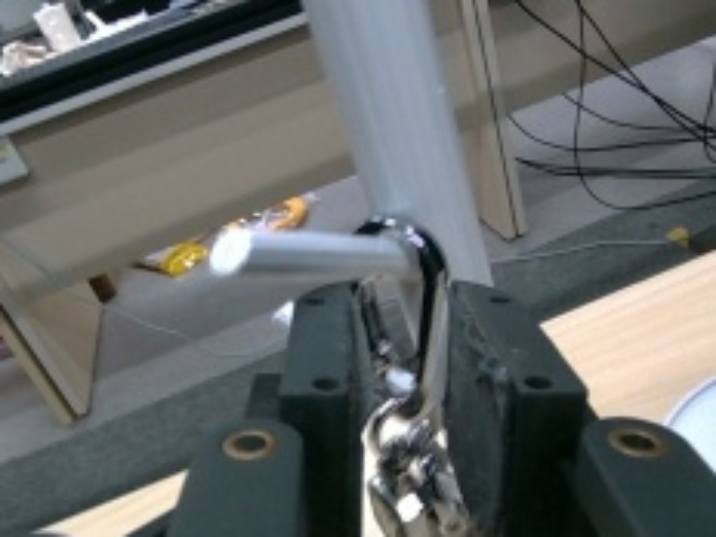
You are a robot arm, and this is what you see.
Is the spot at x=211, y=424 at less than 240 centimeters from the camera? yes
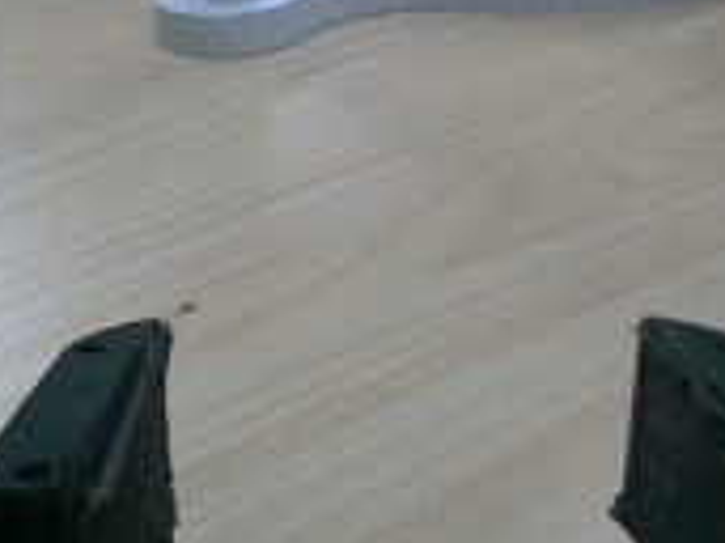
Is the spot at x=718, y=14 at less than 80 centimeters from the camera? yes
